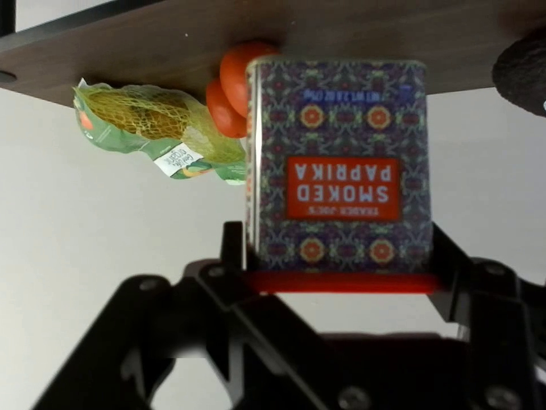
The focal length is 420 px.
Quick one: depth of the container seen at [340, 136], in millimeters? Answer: 140 mm
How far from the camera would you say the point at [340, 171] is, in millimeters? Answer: 139 mm
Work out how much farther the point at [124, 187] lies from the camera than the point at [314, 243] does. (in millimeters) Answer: 695 mm
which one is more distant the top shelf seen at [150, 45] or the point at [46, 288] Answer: the point at [46, 288]
